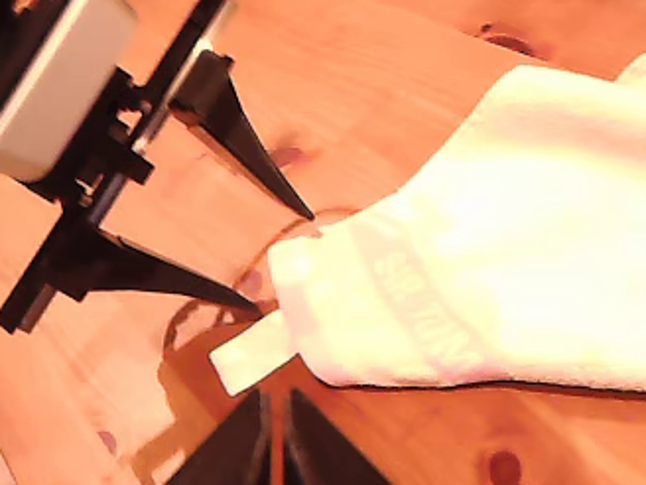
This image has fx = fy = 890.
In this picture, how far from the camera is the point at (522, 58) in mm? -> 466
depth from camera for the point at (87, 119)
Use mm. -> 351
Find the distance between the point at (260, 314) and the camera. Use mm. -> 421
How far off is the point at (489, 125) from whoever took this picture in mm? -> 418
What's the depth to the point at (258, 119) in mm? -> 525
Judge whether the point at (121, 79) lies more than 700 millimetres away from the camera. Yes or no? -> no
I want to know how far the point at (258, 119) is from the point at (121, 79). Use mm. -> 172
